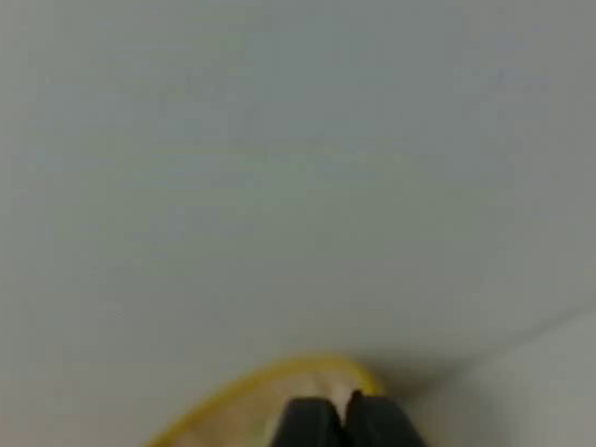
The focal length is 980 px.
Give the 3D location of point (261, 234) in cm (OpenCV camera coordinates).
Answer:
(-2.4, 0.7, 63.1)

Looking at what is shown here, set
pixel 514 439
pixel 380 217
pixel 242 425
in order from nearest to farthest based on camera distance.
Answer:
1. pixel 514 439
2. pixel 380 217
3. pixel 242 425

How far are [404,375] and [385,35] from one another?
0.798 feet

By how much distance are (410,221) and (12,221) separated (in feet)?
0.860

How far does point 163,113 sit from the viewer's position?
598mm

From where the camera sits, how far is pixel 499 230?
60.5 cm

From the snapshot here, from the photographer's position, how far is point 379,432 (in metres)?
0.103

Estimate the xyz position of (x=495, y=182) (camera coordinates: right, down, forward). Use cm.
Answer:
(11.9, -2.4, 58.9)

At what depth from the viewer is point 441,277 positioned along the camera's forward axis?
0.628 m

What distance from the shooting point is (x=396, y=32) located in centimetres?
55.2

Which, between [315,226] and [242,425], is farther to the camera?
[242,425]

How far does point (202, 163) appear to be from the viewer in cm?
61.1

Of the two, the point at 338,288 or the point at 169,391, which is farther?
the point at 169,391

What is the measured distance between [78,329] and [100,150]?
0.145m

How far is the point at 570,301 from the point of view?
2.040 ft

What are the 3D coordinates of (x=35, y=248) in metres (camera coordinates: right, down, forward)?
(-0.176, 0.017, 0.662)

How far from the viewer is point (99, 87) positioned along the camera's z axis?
0.595 meters

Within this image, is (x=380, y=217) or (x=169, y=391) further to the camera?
(x=169, y=391)

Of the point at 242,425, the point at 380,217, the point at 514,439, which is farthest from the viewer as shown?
the point at 242,425

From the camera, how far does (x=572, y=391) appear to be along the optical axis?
55.3 cm

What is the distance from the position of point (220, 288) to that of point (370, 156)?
142 mm

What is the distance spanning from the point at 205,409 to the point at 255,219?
0.157 meters

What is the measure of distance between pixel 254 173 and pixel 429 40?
13.6 centimetres
